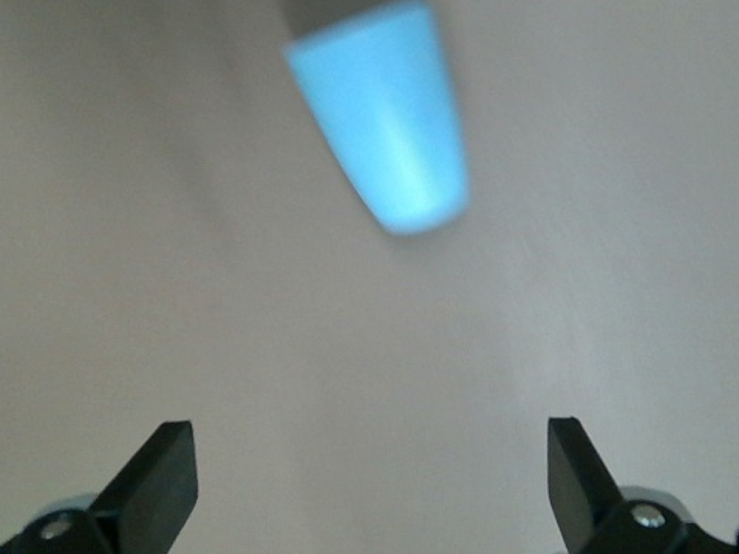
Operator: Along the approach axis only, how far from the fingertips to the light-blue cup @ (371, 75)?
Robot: 131 mm.
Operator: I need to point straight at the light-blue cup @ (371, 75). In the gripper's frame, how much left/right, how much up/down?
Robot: Left by 7 mm, up by 109 mm.
